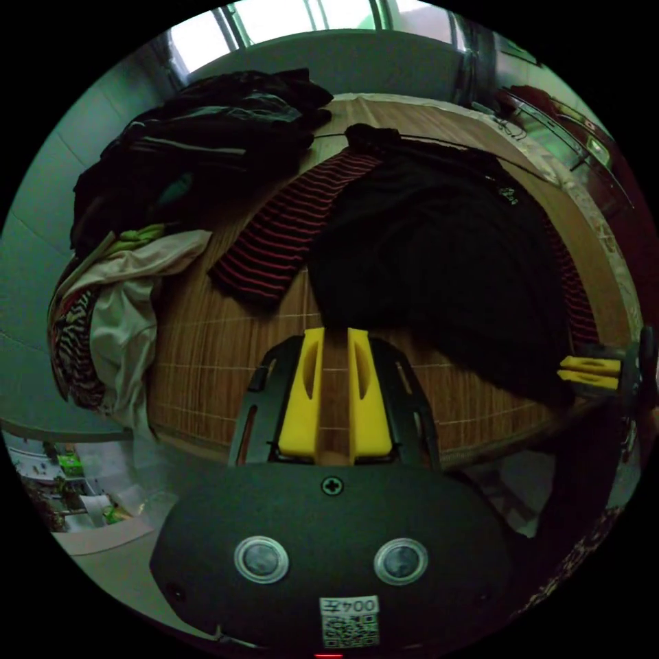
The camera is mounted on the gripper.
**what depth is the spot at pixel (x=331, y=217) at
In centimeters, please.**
Approximately 35.9 centimetres

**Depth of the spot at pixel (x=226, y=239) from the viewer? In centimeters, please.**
Approximately 39.5 centimetres

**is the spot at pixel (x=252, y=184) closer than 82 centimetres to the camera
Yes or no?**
Yes

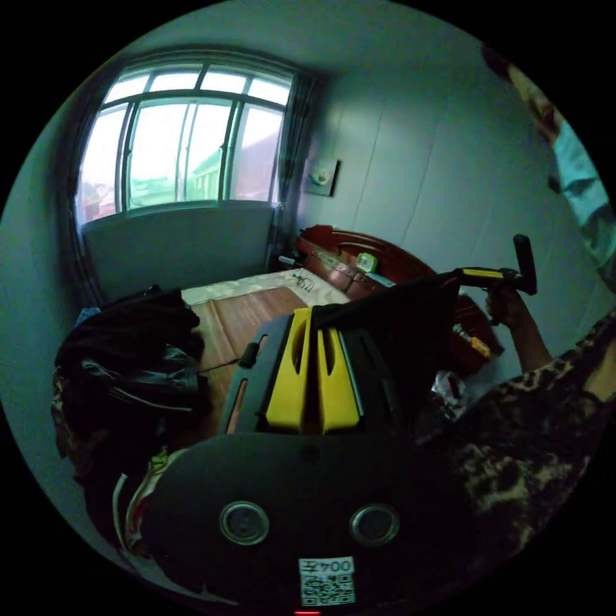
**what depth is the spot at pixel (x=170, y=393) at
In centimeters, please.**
Approximately 70.9 centimetres

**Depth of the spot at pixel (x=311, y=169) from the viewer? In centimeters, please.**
Approximately 244.0 centimetres

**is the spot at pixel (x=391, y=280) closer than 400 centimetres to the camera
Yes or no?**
Yes

